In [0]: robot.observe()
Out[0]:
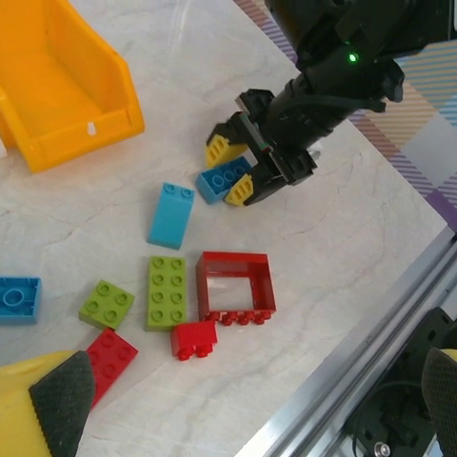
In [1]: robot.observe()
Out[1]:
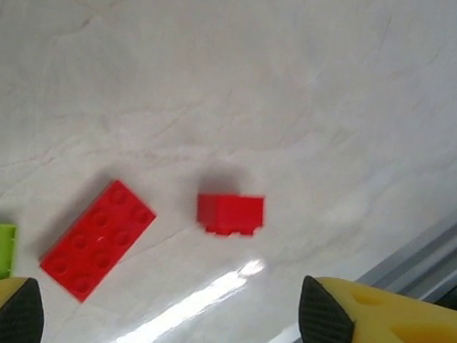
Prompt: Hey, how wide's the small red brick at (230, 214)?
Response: Approx. 2.5cm

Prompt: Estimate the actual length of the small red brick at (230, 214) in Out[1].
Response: Approx. 4.1cm

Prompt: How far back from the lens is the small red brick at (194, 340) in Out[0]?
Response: Approx. 29.8cm

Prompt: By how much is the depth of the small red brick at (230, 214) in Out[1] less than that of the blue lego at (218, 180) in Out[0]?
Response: 15.1cm

